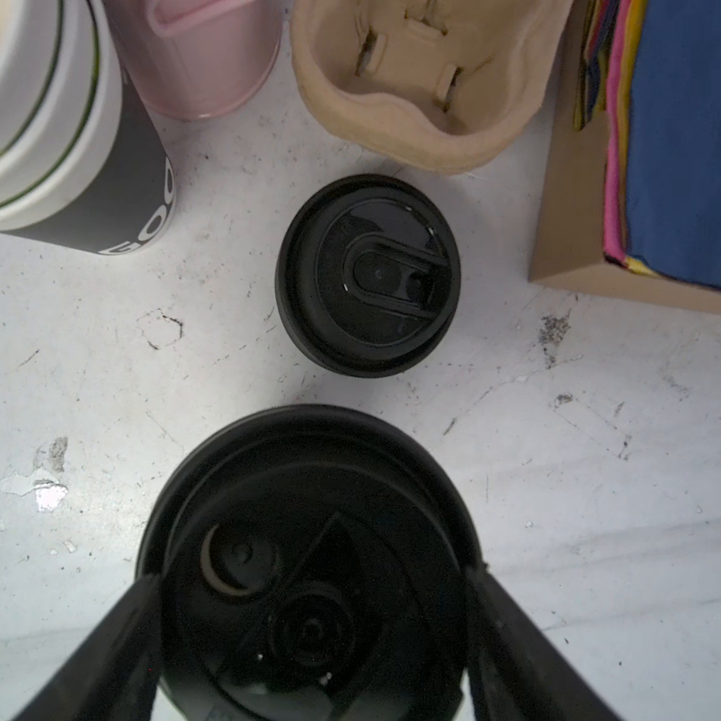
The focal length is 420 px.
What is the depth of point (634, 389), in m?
0.234
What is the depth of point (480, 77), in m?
0.187
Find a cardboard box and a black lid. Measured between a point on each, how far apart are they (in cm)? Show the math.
Cardboard box: at (569, 266), depth: about 19.4 cm
Black lid: at (367, 271), depth: about 18.6 cm
Gap across the image: about 9.6 cm
Depth gap = 19.4 - 18.6 = 0.8 cm
Total distance = sqrt(gap across the image^2 + depth gap^2) = sqrt(9.6^2 + 0.8^2) = 9.6 cm
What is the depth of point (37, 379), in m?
0.226
